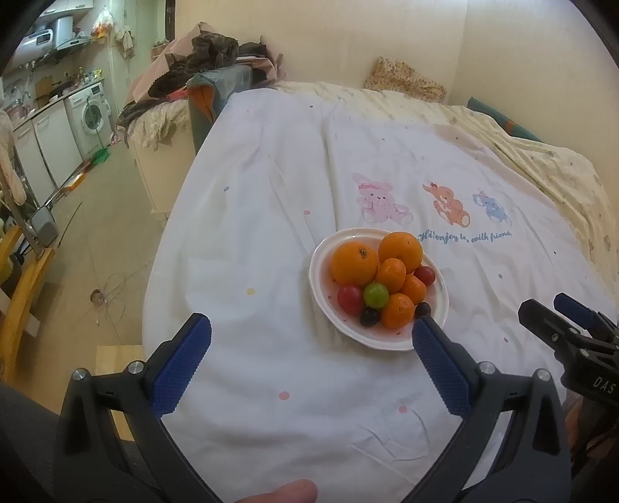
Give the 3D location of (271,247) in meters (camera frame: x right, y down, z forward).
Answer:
(-0.053, -0.002, 0.322)

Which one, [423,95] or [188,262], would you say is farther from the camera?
[423,95]

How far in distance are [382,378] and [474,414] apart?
206 millimetres

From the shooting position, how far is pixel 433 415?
18.5cm

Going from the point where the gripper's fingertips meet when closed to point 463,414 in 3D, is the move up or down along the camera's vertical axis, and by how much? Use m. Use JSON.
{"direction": "down", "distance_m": 0.020}

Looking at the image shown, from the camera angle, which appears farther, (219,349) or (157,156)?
(157,156)

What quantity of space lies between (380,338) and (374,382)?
0.180 feet

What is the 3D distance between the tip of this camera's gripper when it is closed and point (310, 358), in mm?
130

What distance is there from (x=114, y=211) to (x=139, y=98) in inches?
33.31

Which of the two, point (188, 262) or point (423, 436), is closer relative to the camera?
point (423, 436)

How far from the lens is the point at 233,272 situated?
27.6 centimetres

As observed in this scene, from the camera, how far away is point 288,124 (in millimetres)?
596

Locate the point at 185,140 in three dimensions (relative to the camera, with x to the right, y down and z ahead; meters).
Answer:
(-0.421, -0.365, 0.664)

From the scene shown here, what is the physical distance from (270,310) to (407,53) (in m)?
1.851

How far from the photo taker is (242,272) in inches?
11.00

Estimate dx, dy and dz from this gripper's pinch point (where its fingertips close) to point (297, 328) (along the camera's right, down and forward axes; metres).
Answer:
(-0.014, 0.053, 0.123)

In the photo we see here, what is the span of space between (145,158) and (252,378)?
869 mm

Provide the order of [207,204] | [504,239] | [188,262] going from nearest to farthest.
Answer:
[188,262] < [207,204] < [504,239]

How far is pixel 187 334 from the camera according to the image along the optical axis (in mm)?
85

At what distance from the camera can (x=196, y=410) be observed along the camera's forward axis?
166 millimetres

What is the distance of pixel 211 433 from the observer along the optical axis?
6.07 inches

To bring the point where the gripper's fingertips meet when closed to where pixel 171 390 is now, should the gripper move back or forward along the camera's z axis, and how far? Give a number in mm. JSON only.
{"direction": "back", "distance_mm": 67}

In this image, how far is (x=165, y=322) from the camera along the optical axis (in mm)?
242

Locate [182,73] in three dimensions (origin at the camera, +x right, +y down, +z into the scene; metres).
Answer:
(-0.428, -0.581, 0.545)

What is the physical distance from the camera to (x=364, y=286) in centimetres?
28.6

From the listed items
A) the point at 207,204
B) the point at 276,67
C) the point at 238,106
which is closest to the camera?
the point at 207,204

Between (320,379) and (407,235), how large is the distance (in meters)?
0.219
